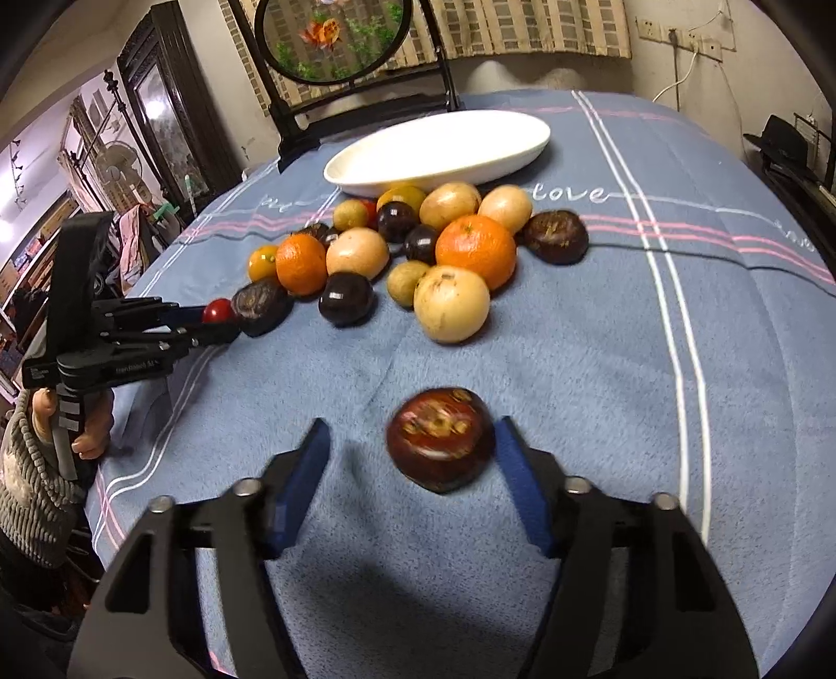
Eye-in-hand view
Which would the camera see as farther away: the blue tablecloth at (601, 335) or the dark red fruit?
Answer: That would be the blue tablecloth.
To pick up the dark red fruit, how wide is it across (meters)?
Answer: The dark red fruit: about 0.040 m.
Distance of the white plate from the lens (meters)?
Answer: That's 0.363 m.
